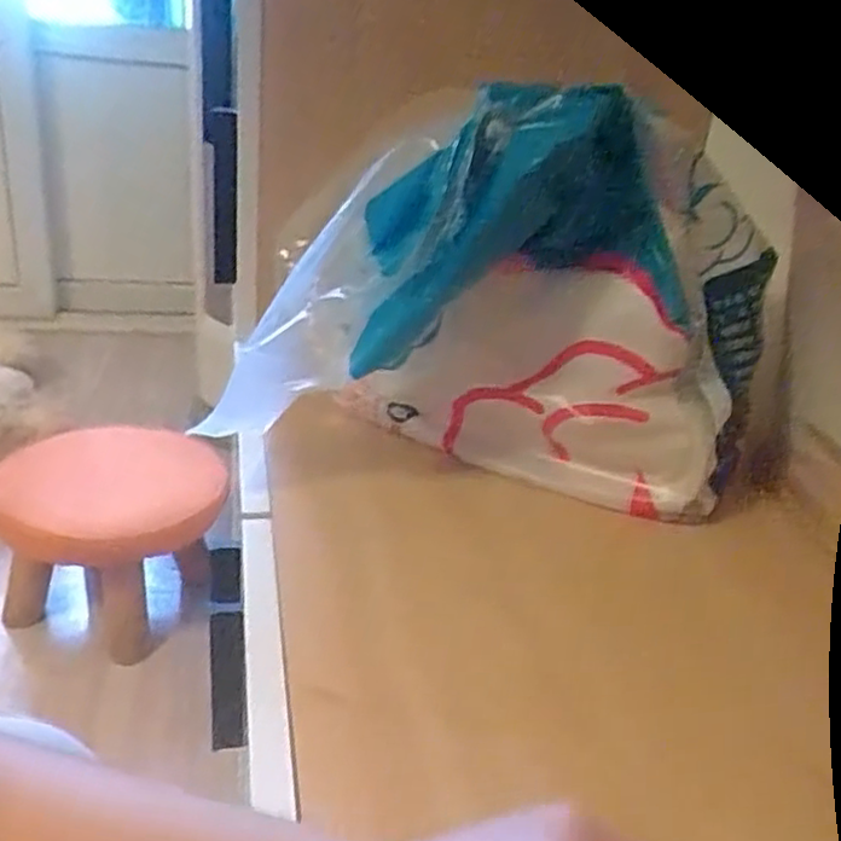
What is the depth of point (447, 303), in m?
0.503
